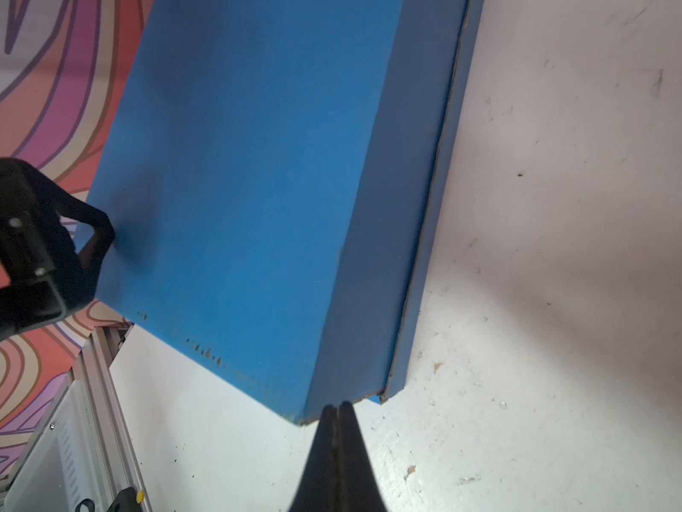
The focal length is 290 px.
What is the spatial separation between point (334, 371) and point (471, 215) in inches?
5.48

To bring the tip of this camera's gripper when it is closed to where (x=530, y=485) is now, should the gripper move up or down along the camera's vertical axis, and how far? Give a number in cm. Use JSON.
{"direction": "down", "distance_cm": 6.4}

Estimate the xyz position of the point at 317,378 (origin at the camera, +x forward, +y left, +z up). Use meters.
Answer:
(0.118, 0.010, -0.047)

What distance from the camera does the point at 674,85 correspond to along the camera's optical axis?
0.16 meters

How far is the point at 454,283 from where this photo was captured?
19.5 cm

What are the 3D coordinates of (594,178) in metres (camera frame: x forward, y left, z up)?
(0.170, -0.151, 0.043)

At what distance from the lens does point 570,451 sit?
149mm

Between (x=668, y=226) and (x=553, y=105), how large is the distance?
0.09 meters

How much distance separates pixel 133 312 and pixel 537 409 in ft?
0.79

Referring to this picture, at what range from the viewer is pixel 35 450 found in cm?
42.9

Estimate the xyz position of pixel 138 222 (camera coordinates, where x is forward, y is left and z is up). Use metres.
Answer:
(0.193, 0.136, 0.021)

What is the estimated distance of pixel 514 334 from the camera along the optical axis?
172 mm

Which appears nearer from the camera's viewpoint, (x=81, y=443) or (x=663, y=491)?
(x=663, y=491)

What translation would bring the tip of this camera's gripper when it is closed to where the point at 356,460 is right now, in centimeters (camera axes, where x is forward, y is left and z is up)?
(-2.6, -0.3, 0.5)

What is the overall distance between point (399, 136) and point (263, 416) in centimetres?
23.1

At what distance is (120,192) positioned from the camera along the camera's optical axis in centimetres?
21.0

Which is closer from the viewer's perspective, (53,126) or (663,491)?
(663,491)

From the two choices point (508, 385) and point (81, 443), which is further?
point (81, 443)

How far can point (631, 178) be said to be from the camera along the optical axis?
0.16m

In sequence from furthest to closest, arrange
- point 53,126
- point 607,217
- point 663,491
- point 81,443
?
1. point 81,443
2. point 53,126
3. point 607,217
4. point 663,491

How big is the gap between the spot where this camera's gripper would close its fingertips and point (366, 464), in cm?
2.8

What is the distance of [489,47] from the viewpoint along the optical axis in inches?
8.66

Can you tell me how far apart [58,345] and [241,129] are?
46.7 centimetres

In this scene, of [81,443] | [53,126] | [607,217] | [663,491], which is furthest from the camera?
[81,443]

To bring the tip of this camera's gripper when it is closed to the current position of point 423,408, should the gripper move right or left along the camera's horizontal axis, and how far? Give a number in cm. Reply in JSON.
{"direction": "right", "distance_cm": 5.3}

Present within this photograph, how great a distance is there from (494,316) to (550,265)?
0.04m

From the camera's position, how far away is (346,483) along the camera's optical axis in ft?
0.21
